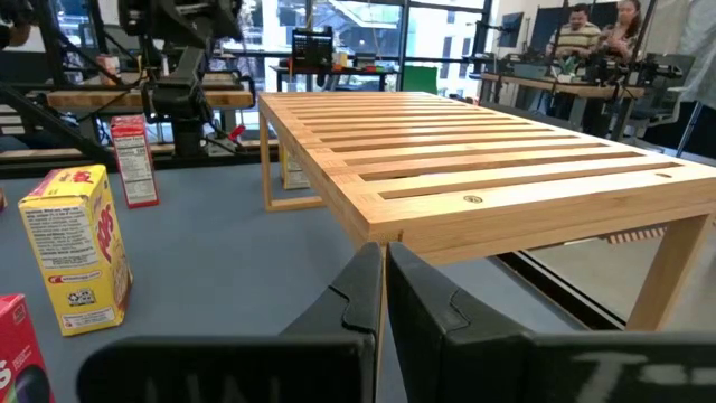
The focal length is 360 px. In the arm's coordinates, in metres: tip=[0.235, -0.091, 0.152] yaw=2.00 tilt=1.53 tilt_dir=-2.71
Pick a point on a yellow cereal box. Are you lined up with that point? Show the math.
Yellow cereal box: pixel (68, 206)
Where the gripper would land if it went straight down: below the picture
Error right in the picture ≈ -0.215 m
Error up in the picture ≈ 0.143 m
Picture right, in the arm's axes = (cos(yaw), sin(yaw)) = (cos(2.00), sin(2.00)) = (-0.416, 0.909)
Picture up, in the arm's axes = (-sin(yaw), cos(yaw)) = (-0.909, -0.416)
Move = error right × picture right + error up × picture up = -0.215 × (-0.416, 0.909) + 0.143 × (-0.909, -0.416) = (-0.041, -0.255) m
New position = tip + move = (0.235, -0.091) + (-0.041, -0.255) = (0.194, -0.346) m
Length of the move = √((-0.041)² + (-0.255)²) = 0.258 m
Lined up (within 0.02 m)? 0.258 ≥ 0.02, so no
